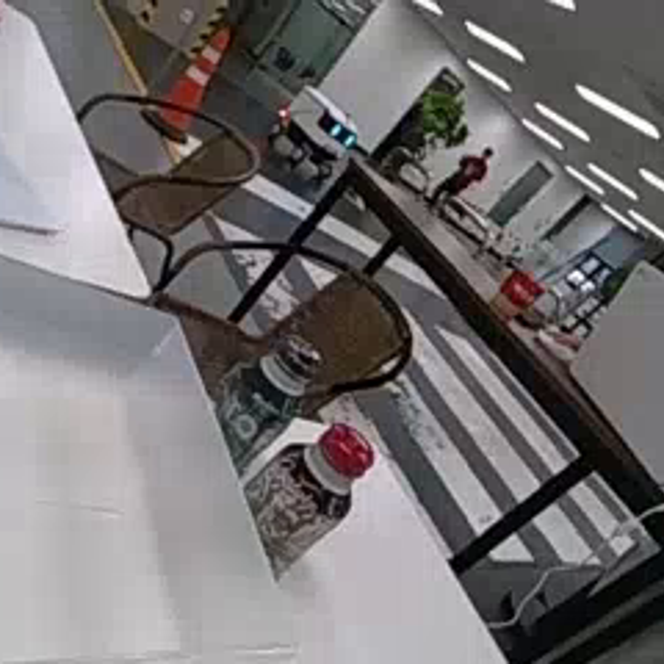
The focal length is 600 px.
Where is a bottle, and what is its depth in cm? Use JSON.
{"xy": [300, 491], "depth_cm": 40.4}
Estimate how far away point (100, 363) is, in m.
0.48
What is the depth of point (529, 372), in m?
1.11
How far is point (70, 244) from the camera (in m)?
0.87
